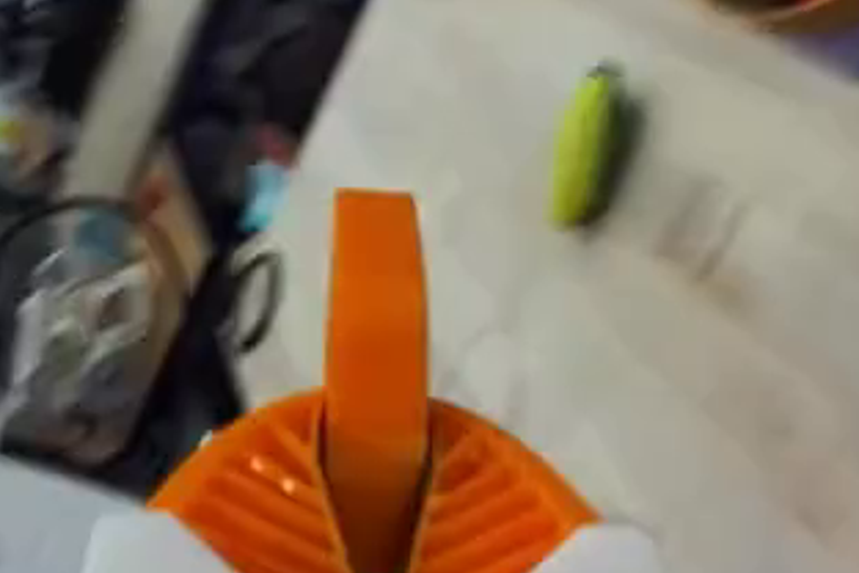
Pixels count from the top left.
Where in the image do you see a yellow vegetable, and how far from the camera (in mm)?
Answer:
(585, 147), 538 millimeters
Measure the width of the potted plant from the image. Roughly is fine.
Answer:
no potted plant in this image
